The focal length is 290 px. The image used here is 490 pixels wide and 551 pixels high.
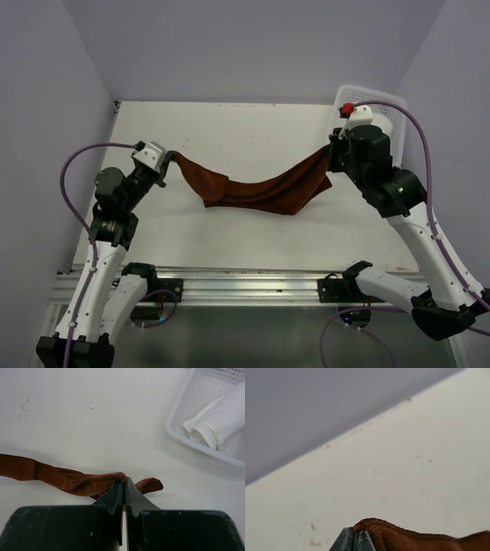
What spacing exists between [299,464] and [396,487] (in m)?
0.239

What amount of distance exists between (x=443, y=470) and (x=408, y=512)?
0.365 ft

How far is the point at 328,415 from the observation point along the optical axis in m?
0.667

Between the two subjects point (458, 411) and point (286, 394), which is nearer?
point (286, 394)

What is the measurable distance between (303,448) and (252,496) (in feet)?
0.509

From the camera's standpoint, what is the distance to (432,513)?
0.483 m

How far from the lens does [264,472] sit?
2.173ft

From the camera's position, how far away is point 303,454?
26.63 inches

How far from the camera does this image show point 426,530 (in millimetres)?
463

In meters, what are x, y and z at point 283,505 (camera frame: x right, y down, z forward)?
(-0.168, 0.092, 0.581)

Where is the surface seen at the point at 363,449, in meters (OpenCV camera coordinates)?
(-0.008, -0.020, 0.639)

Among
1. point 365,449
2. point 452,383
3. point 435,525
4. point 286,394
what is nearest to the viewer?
point 435,525

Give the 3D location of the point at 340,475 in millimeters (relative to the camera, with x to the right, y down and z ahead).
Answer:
(-55, 33, 600)

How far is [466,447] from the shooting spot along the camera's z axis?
57.1cm

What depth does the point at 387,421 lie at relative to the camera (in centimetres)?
68.9

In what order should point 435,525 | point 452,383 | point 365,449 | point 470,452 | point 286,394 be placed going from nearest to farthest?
point 435,525
point 470,452
point 286,394
point 365,449
point 452,383

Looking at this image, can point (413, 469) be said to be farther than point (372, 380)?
No

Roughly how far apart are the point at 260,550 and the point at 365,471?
0.247 metres

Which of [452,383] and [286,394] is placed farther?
[452,383]

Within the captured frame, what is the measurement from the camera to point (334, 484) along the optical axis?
23.10 inches

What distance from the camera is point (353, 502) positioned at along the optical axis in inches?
21.27

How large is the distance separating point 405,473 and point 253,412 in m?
0.319

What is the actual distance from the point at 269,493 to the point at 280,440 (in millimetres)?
116
